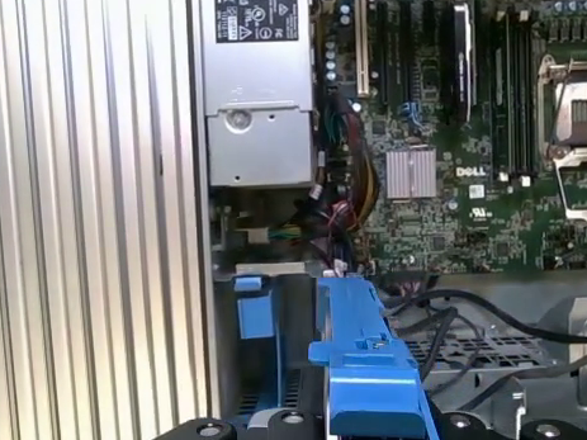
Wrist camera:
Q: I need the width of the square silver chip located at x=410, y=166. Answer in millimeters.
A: Roughly 44 mm
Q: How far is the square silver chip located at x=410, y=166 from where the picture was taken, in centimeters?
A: Roughly 45.3 cm
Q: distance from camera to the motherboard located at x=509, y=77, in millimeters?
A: Roughly 450 mm
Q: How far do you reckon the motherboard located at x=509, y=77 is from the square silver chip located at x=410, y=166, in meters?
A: Roughly 0.120 m
